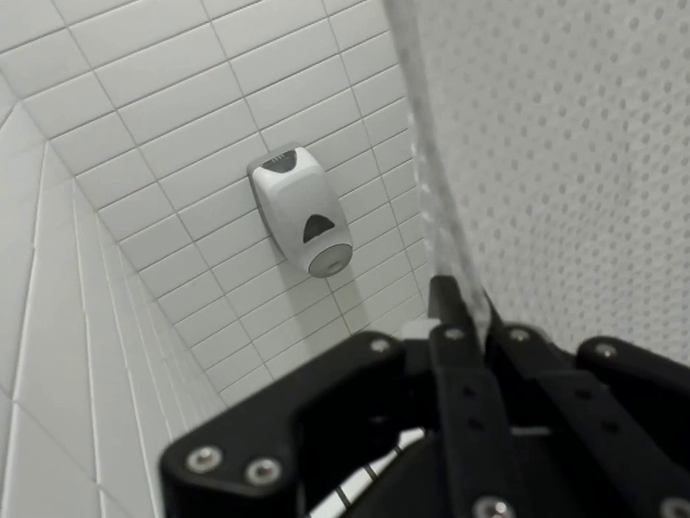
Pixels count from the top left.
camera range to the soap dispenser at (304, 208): 1126 mm
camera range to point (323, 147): 1211 mm
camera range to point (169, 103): 1049 mm
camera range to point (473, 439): 84 mm
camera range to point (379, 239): 1390 mm
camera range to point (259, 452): 88 mm
